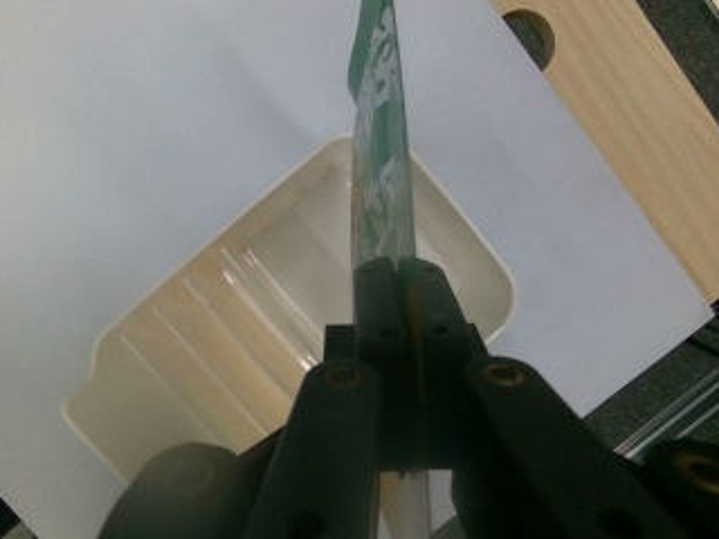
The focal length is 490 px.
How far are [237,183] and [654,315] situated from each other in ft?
1.05

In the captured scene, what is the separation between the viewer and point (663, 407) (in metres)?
1.10

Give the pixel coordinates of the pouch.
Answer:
(383, 169)

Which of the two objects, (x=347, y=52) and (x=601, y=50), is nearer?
(x=347, y=52)

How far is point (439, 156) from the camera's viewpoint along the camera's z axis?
34.4cm

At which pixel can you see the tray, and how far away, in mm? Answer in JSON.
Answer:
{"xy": [156, 371], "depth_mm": 311}

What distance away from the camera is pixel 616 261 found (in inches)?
14.15

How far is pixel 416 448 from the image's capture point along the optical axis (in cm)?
8.1

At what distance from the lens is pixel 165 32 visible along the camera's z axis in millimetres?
326

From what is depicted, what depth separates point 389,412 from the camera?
8.1 centimetres

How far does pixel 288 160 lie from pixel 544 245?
0.19 m

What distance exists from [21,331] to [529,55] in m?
0.43

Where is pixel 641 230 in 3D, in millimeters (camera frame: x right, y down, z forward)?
(206, -29, 359)

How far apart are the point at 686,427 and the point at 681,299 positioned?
37.46 inches

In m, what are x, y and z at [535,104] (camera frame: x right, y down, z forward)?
(0.124, -0.116, 0.344)

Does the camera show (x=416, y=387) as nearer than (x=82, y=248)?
Yes

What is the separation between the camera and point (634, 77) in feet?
1.21

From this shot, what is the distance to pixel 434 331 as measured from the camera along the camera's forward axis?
0.279 ft

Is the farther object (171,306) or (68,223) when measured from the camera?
(68,223)
